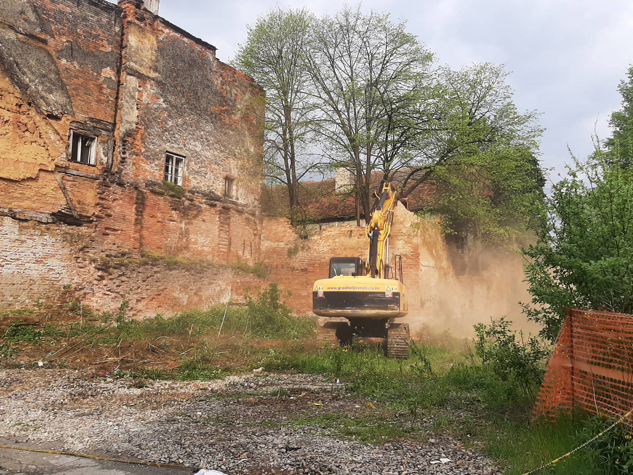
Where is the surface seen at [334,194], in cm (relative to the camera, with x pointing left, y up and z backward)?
(-75, 176, -1992)

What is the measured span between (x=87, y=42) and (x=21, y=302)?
25.5ft

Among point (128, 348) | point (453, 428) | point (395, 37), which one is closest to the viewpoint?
point (453, 428)

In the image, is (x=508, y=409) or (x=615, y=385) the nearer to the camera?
(x=615, y=385)

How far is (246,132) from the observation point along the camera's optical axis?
19363 mm

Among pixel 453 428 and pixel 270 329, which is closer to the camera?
pixel 453 428

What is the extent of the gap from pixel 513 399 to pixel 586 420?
6.49 feet

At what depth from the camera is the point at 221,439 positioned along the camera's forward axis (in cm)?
554

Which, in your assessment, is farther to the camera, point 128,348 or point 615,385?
point 128,348

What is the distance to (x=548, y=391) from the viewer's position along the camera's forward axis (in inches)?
219

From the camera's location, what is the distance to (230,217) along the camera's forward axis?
1842 cm

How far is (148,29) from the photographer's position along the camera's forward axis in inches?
630

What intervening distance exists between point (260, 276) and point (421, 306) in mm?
6307

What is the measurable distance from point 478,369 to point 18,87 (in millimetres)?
12937

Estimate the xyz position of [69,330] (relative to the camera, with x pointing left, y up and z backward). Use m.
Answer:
(6.25, -2.36, -12.67)

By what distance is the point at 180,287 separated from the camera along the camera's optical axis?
16.2 metres

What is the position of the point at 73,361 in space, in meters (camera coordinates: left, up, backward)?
(5.05, -2.57, -10.42)

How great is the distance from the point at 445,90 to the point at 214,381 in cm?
1378

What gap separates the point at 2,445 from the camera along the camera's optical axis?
5.53 metres

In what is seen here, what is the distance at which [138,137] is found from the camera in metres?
15.5

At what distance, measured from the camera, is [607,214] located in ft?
17.5

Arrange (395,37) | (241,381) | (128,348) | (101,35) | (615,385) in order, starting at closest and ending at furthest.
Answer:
1. (615,385)
2. (241,381)
3. (128,348)
4. (101,35)
5. (395,37)

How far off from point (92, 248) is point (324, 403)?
31.4ft
